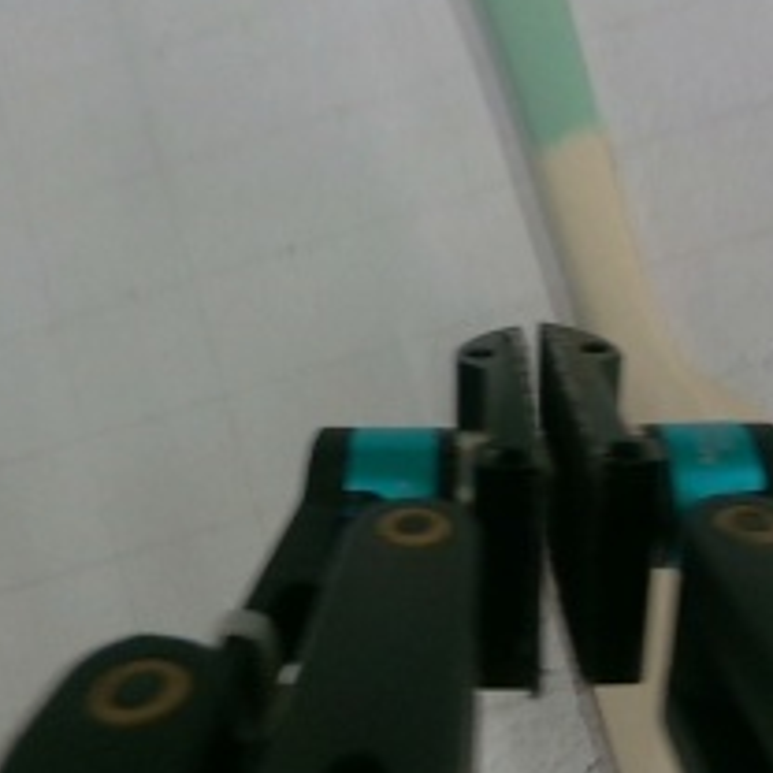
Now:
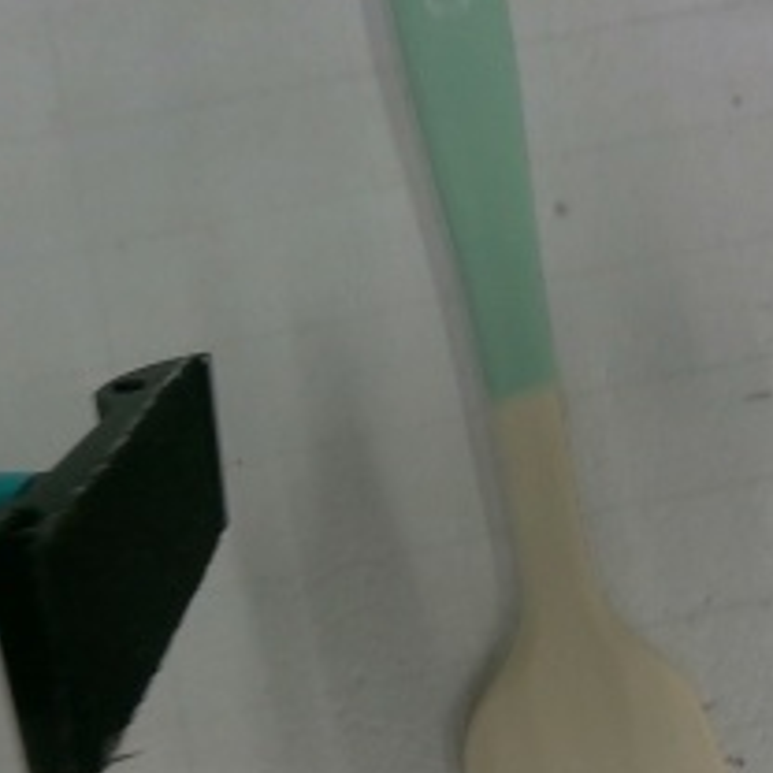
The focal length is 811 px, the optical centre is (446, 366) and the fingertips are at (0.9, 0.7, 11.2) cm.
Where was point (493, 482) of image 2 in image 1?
[547, 239]
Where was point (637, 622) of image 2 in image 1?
[712, 374]
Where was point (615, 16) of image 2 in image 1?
out of view
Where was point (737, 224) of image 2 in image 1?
out of view
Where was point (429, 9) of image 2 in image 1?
out of view
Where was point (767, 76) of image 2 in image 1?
out of view
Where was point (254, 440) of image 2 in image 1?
[304, 229]
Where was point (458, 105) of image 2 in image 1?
out of view
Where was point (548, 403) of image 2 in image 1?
[593, 149]
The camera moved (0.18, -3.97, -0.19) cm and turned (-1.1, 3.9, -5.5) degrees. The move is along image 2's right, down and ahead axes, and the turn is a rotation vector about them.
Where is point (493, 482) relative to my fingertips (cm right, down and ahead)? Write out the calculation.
In image 1: (547, 239)
Lens distortion: small
With the camera's turn undone = (547, 239) rotated by (1.1, -3.9, 5.5) degrees = (504, 232)
Parallax in y = 232 - 482 = -250 px
Pixels from centre = 232 - 366 = -134 px
Depth = (focal length * move down - pixels from centre * move ahead) / parallax = (811 * (-3.97) - (-134) * (-0.19)) / (-250) = (-3219.67 - 25.46) / (-250) = -3245.13 / (-250) = 13.0 cm
Right of the camera = (x - centre x) * depth / focal length = (493 - 446) * 13.0 / 811 = 0.8 cm
Down from the camera = (y - centre y) * depth / focal length = (482 - 366) * 13.0 / 811 = 1.9 cm
Offset = (right, down, depth) - fingertips = (0.8, 1.9, 13.0) - (0.9, 0.7, 11.2) = (-0.1, 1.2, 1.8) cm
Would closing now pinch that exact spot? maybe
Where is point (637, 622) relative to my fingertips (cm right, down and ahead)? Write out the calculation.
In image 1: (712, 374)
Lens distortion: small
With the camera's turn undone = (712, 374) rotated by (1.1, -3.9, 5.5) degrees = (651, 381)
Parallax in y = 381 - 622 = -241 px
Pixels from centre = 381 - 366 = 15 px
Depth = (focal length * move down - pixels from centre * move ahead) / parallax = (811 * (-3.97) - 15 * (-0.19)) / (-241) = (-3219.67 - (-2.85)) / (-241) = -3216.82 / (-241) = 13.3 cm
Right of the camera = (x - centre x) * depth / focal length = (637 - 446) * 13.3 / 811 = 3.1 cm
Down from the camera = (y - centre y) * depth / focal length = (622 - 366) * 13.3 / 811 = 4.2 cm
Offset = (right, down, depth) - fingertips = (3.1, 4.2, 13.3) - (0.9, 0.7, 11.2) = (2.2, 3.5, 2.1) cm
Would closing now pinch that exact spot? no
